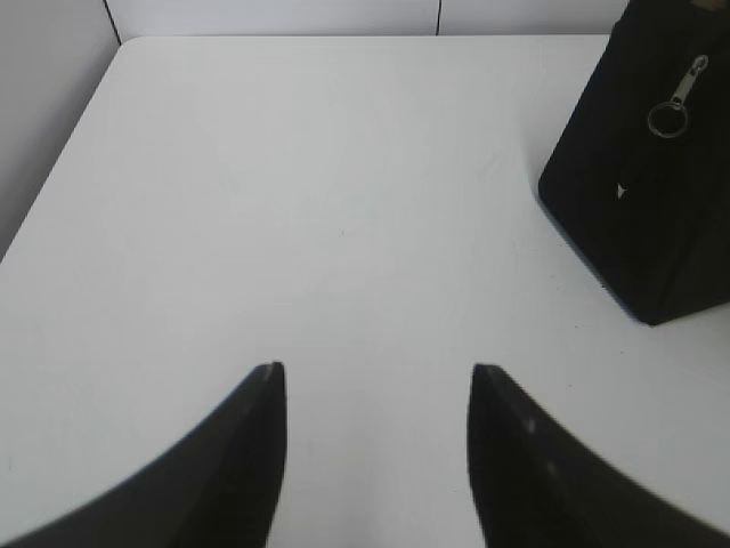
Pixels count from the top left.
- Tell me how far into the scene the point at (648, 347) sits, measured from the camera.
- 36.3 cm
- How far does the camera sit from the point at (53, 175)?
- 47.9 cm
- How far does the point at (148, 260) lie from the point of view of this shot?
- 41.3 cm
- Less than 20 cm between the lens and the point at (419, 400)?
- no
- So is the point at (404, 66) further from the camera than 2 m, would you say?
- no
